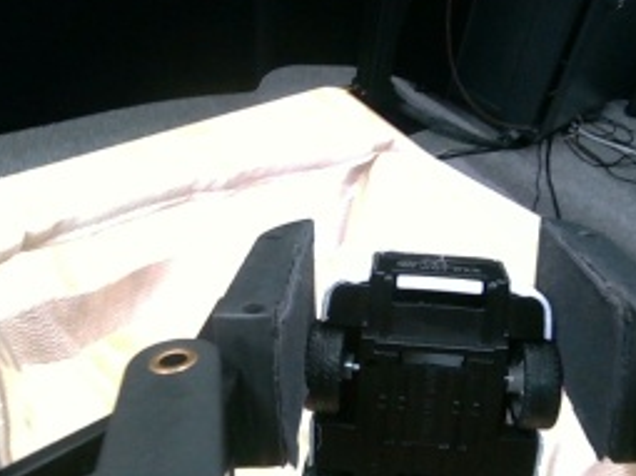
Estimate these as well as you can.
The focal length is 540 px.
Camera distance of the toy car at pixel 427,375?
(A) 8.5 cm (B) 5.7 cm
(A) 8.5 cm

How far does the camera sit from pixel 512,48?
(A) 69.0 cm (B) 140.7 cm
(B) 140.7 cm

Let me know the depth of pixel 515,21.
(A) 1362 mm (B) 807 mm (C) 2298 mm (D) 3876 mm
(A) 1362 mm

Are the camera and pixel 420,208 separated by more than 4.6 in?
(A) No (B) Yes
(B) Yes

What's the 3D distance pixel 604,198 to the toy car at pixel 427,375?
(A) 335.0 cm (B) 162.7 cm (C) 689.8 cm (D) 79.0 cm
(B) 162.7 cm

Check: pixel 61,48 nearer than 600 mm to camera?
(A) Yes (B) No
(B) No

